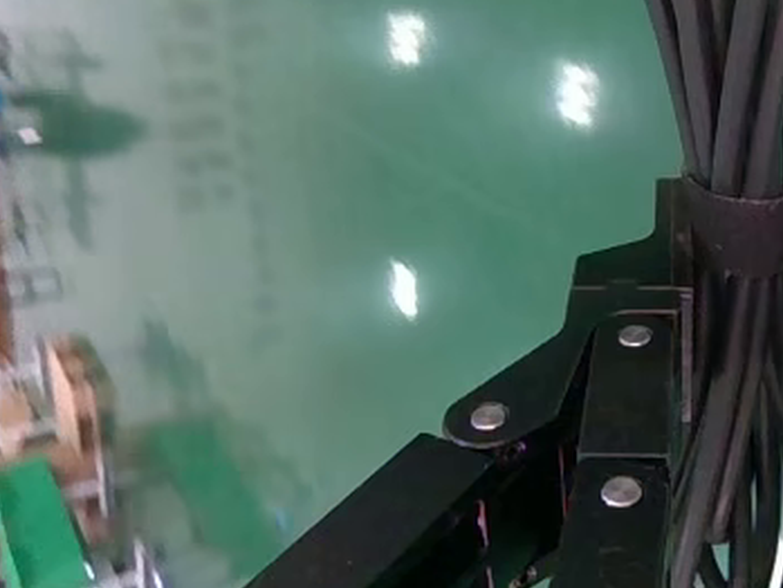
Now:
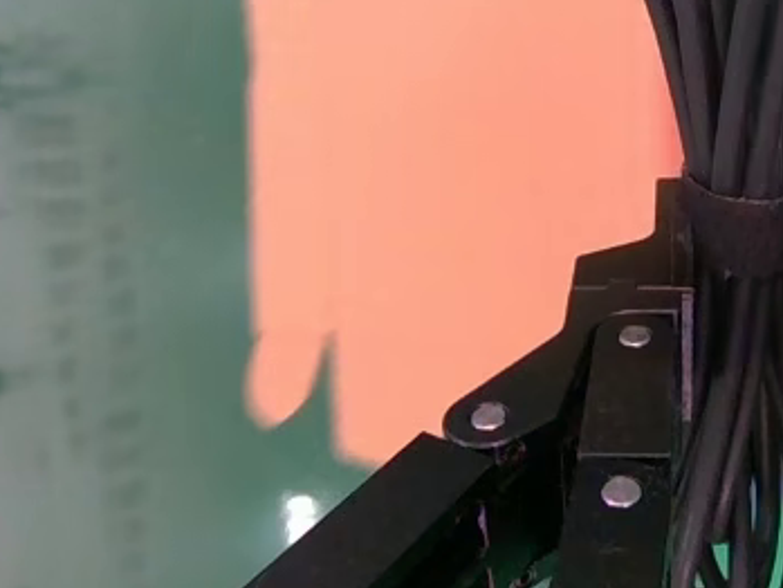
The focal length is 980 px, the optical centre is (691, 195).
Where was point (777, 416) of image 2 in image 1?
moved
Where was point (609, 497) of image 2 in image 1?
on the gripper
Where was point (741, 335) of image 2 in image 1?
moved
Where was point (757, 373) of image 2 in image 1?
moved
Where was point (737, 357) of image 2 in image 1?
moved
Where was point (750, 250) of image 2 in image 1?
moved
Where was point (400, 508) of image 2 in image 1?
on the gripper
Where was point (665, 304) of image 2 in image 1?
on the gripper
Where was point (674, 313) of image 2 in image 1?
on the gripper
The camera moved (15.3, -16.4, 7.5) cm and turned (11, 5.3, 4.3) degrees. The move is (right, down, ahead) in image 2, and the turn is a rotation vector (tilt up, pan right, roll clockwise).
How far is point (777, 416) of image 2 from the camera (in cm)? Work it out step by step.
In image 1: it moved, so can't triangulate
Depth by eye ≈ 15.6 cm
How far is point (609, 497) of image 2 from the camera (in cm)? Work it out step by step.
In image 1: it moves with the camera, so can't triangulate
Depth by eye ≈ 9.5 cm
